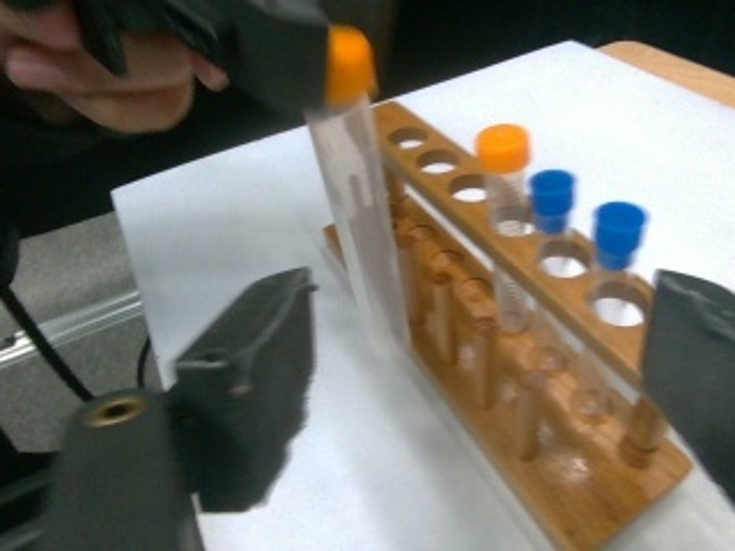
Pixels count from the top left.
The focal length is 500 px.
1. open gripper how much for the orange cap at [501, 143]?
20 mm
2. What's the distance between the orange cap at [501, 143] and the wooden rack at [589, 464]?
138 mm
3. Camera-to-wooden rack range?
211 mm
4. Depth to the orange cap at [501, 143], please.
190 mm
